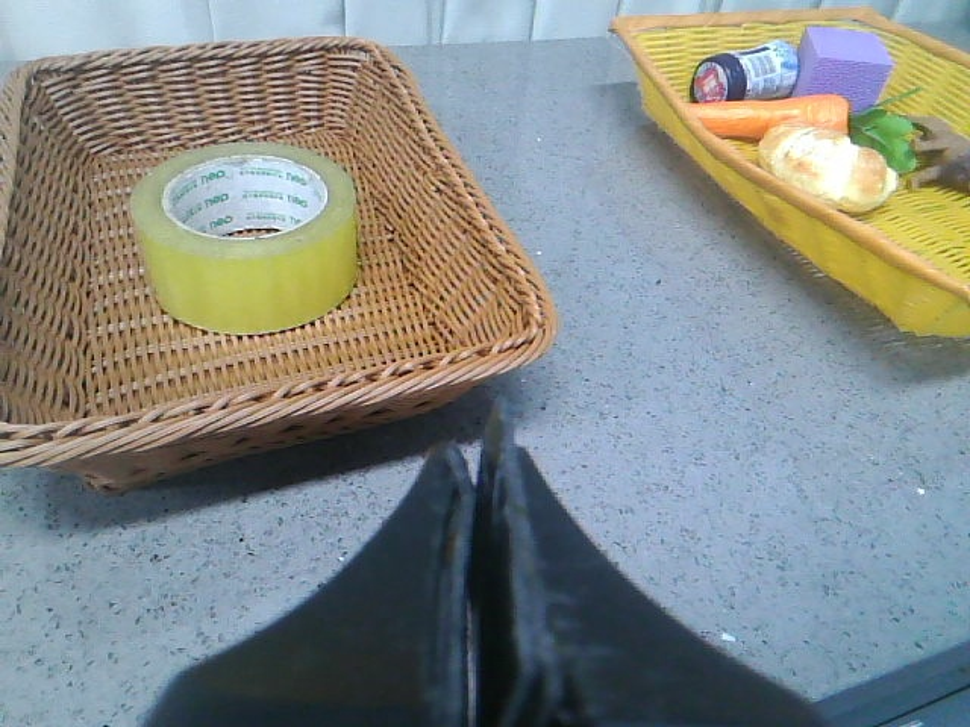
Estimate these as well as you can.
Q: If my eyes are on the small bottle seen at (763, 71) and I'm where the camera is, should I glance left or right to spot the tape seen at (267, 279)?
A: left
Q: Suppose someone stood far beyond both objects, looking straight back toward the camera. Which would be nearer to them, the tape seen at (267, 279) or the small bottle seen at (763, 71)?
A: the small bottle
Q: If objects were handed over in order from the top of the image to the bottom, which of the purple block seen at (843, 61) or the tape seen at (267, 279) would be handed over last?
A: the tape
Q: To slide the purple block seen at (843, 61) away from the centre of the photo, which side of it should I push, left or right?
A: left
Q: A person stands opposite the camera, facing it. Is 'reach right from the tape seen at (267, 279)' the right advice for getting the purple block seen at (843, 61)?
A: no
